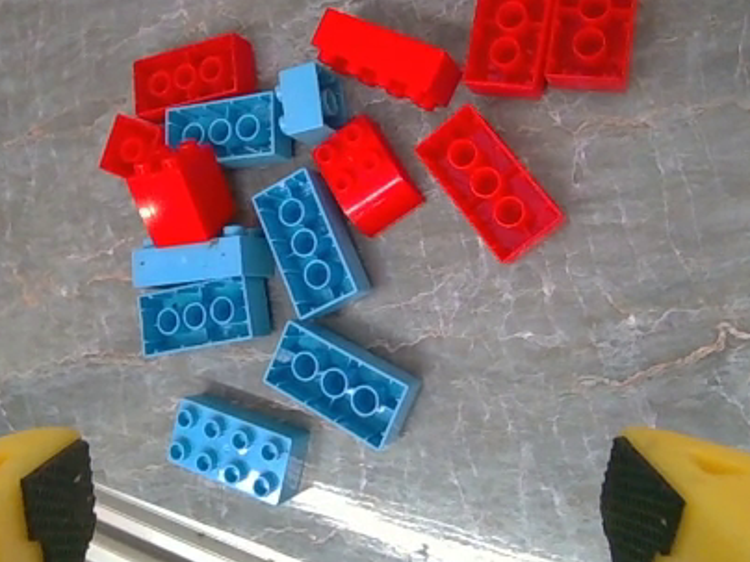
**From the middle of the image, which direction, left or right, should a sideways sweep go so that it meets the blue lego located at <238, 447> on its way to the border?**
left

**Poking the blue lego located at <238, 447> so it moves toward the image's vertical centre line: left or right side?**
left

